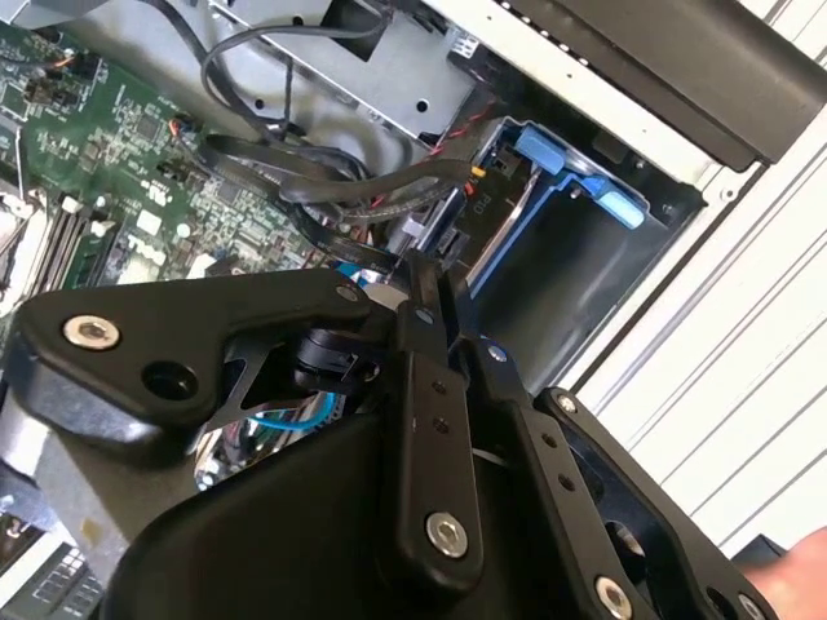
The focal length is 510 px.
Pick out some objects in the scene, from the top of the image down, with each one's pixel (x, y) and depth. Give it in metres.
1. black cable: [353, 167], 0.310 m
2. green motherboard: [97, 187], 0.323 m

